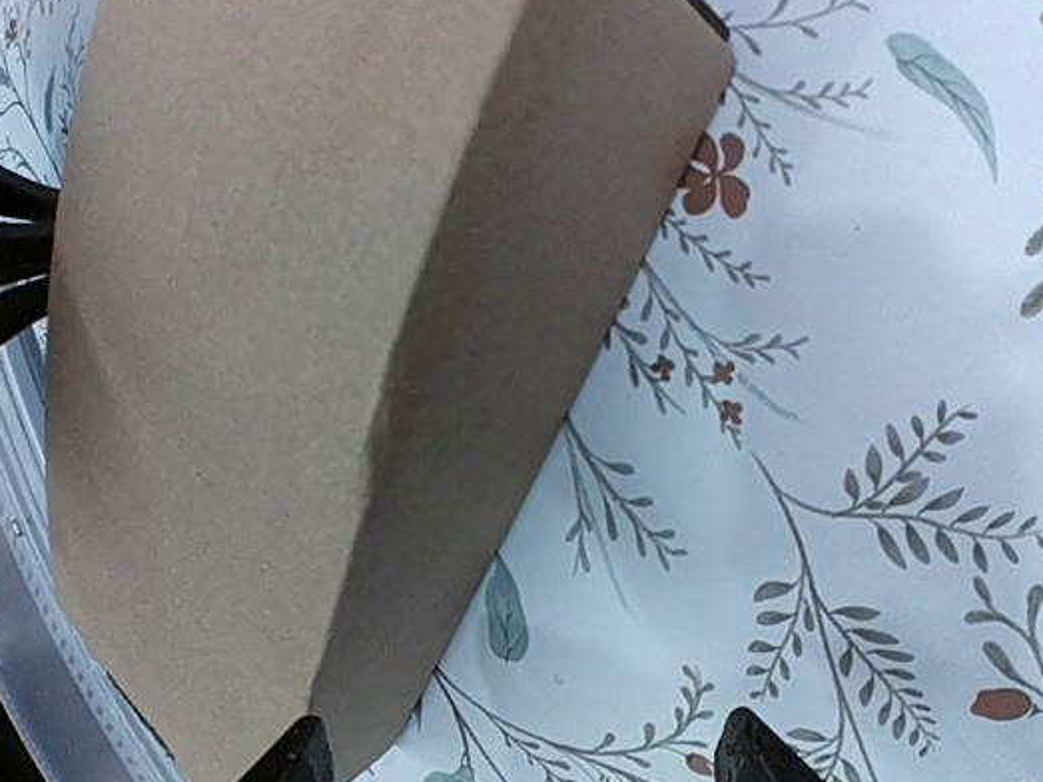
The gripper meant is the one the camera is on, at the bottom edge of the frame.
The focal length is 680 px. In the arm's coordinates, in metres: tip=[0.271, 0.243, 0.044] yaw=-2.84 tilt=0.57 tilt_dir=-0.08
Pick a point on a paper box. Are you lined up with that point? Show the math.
Paper box: pixel (377, 158)
Going straight down, the gripper lands at: (621, 636)
Offset right in the image: about -0.006 m
Offset up in the image: about 0.081 m
Image right, in the arm's axes = (cos(yaw), sin(yaw)) = (cos(-2.84), sin(-2.84)) = (-0.955, -0.297)
Image up, in the arm's axes = (-sin(yaw), cos(yaw)) = (0.297, -0.955)
Move = offset right * image right + offset up * image up = -0.006 * (-0.955, -0.297) + 0.081 * (0.297, -0.955) = (0.030, -0.076) m
Goal = tip + move = (0.271, 0.243) + (0.030, -0.076) = (0.301, 0.167) m
Length of the move = sqrt(0.030^2 + (-0.076)^2) = 0.082 m
Lined up (within 0.02 m)? 0.082 >= 0.02, so no
